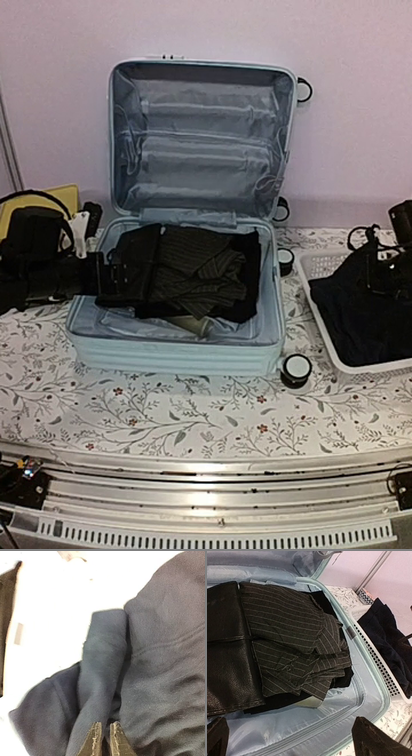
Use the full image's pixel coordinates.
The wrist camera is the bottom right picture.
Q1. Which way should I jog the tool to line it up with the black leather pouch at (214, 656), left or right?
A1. left

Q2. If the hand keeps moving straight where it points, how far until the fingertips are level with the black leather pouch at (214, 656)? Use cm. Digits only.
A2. 11.7

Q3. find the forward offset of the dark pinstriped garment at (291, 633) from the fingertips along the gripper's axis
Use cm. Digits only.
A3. 17.3

